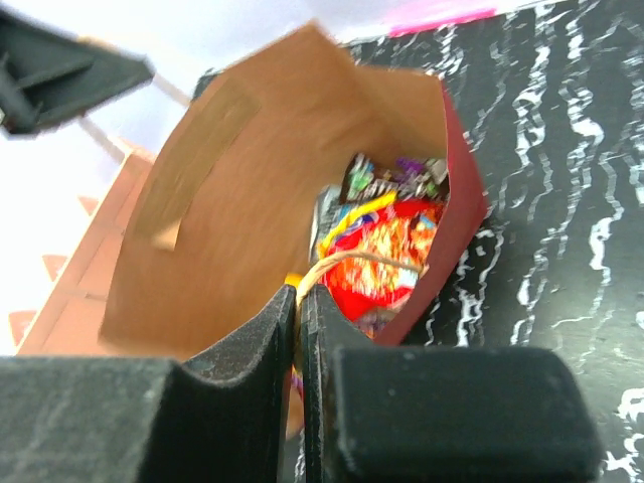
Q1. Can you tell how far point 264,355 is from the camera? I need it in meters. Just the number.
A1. 0.079

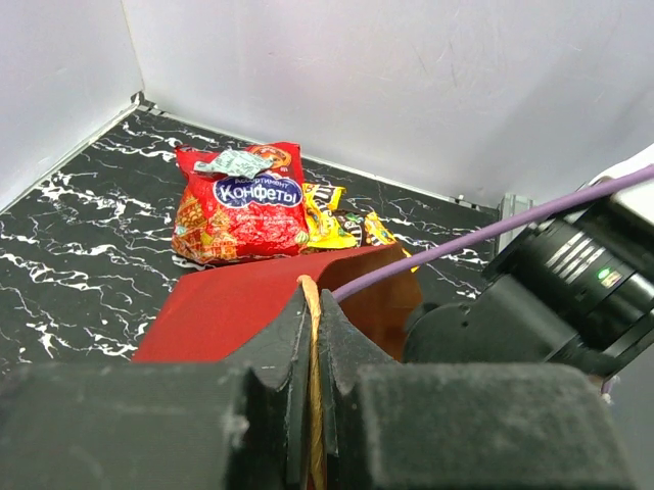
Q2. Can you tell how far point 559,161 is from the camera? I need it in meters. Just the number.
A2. 0.616

